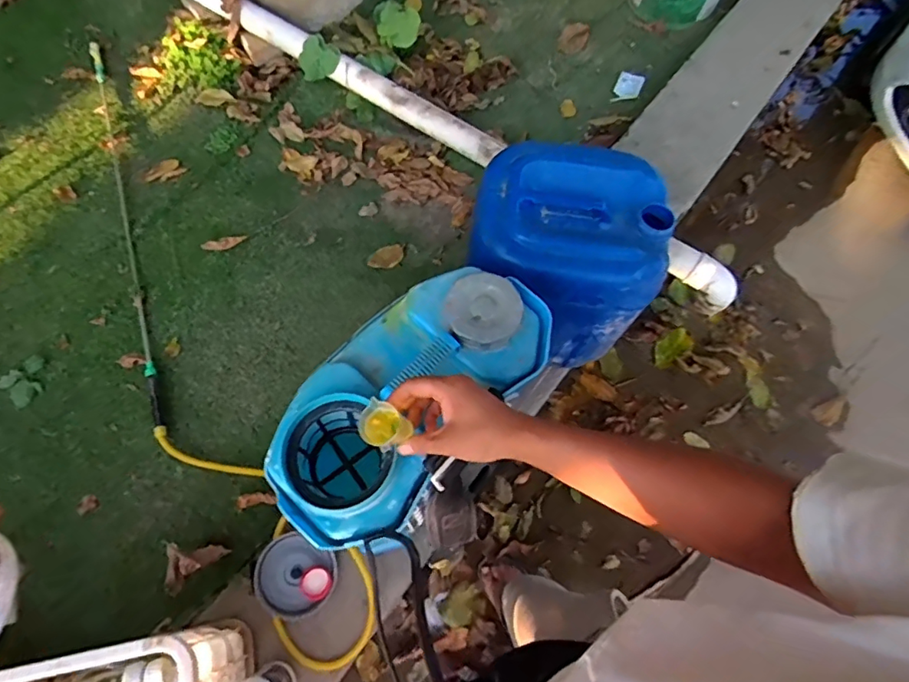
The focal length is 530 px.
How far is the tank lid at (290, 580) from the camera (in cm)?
91.3
